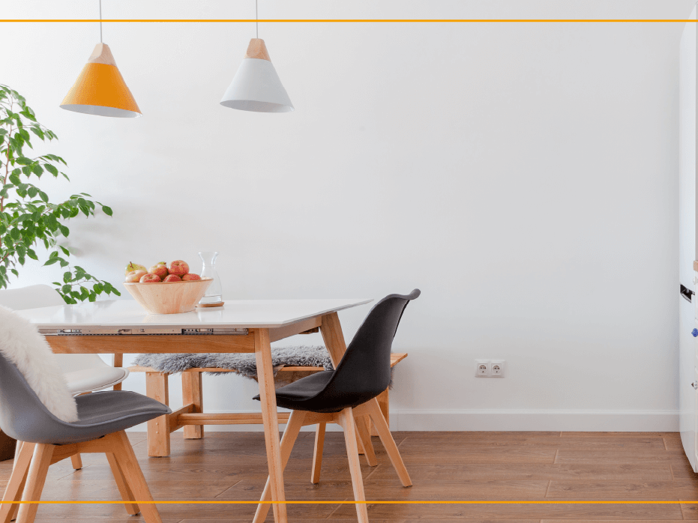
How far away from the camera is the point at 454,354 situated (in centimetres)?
329

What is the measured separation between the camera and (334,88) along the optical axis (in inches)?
131

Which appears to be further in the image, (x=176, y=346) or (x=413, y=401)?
(x=413, y=401)

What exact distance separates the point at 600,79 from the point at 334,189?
131 cm

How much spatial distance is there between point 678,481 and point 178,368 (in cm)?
197

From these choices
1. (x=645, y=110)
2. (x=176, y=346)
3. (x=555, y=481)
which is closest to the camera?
(x=176, y=346)

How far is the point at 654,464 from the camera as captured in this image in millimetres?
2680

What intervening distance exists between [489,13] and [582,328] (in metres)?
1.53

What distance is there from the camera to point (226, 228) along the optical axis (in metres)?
3.41

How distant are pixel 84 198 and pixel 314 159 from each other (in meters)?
1.15

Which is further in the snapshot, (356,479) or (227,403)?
(227,403)

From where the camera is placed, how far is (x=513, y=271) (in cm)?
325

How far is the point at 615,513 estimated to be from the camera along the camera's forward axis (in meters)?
2.19

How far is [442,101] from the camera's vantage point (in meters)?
3.27

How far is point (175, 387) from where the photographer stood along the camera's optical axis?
346 cm

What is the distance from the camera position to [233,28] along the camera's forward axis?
341 cm

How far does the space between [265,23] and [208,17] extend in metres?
0.30

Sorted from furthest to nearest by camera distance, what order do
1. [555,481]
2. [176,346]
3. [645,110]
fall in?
[645,110]
[555,481]
[176,346]

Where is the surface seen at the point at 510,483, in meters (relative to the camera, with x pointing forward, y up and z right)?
(2.48, -0.79, 0.57)

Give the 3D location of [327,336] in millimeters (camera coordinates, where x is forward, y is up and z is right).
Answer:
(2485, -271, -79)

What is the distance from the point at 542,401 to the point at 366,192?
4.18ft

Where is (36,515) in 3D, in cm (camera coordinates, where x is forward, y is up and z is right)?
(220, -83, -102)

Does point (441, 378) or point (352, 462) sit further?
point (441, 378)
